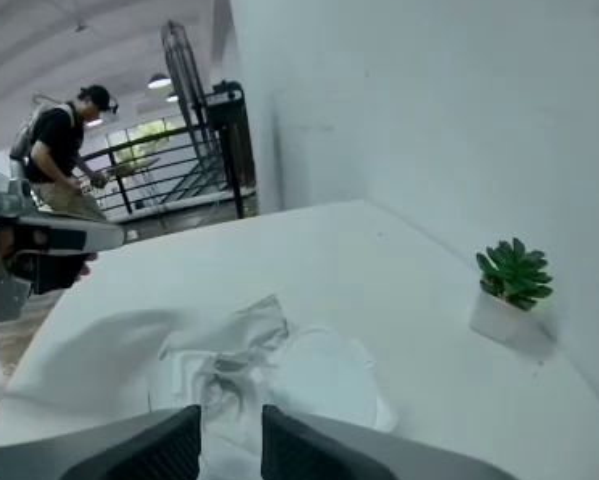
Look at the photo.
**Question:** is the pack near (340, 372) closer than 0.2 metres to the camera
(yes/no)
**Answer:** yes

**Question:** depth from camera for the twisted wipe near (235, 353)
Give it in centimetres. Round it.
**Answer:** 15 centimetres

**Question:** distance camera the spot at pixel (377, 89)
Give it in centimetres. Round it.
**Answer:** 44 centimetres

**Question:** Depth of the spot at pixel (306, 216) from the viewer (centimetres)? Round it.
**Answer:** 46 centimetres

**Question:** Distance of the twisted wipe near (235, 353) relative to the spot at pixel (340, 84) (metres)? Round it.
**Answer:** 0.61 metres

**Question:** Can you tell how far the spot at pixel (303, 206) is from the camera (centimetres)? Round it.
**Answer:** 96 centimetres

